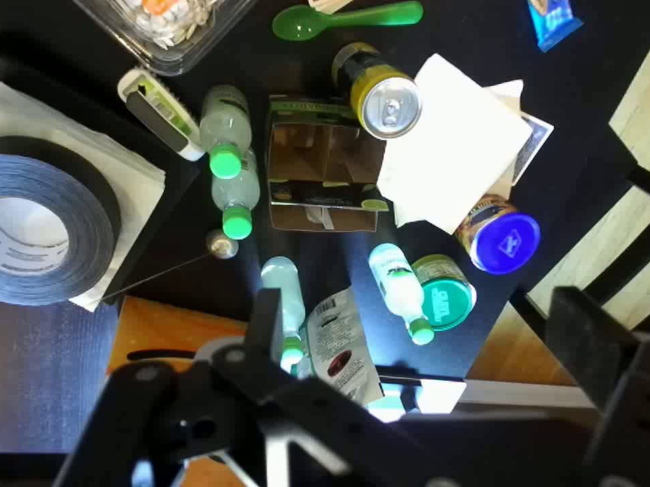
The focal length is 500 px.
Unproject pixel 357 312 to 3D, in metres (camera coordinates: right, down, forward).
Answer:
(0.044, 0.094, 0.681)

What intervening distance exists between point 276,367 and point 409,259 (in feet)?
2.044

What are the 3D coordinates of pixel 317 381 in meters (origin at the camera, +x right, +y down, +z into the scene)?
(-0.002, 0.027, 0.097)

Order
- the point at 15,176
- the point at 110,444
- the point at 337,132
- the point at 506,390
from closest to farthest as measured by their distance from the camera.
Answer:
1. the point at 110,444
2. the point at 15,176
3. the point at 337,132
4. the point at 506,390

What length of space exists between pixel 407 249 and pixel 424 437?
0.629m

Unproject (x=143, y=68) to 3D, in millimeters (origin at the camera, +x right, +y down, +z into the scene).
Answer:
(-184, -177, 503)

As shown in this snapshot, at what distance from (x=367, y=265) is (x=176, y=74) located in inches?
14.08

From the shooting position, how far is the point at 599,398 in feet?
0.427

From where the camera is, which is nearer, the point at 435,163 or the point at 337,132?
the point at 337,132

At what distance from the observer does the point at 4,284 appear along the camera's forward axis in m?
0.475

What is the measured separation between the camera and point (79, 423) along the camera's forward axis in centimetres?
78.4

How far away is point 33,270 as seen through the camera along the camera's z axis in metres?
0.476

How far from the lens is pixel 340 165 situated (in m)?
0.506

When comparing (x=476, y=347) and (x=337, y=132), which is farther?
(x=476, y=347)

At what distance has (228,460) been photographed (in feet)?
0.371

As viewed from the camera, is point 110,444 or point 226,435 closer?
point 110,444

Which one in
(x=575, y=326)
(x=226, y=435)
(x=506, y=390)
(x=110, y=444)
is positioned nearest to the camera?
(x=110, y=444)

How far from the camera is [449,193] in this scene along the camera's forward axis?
2.167 feet

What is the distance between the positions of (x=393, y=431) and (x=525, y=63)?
23.79 inches

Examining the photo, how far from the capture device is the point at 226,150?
1.364ft

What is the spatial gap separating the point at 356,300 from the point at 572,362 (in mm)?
600

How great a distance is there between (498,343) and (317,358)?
1601mm

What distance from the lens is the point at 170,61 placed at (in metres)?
0.490
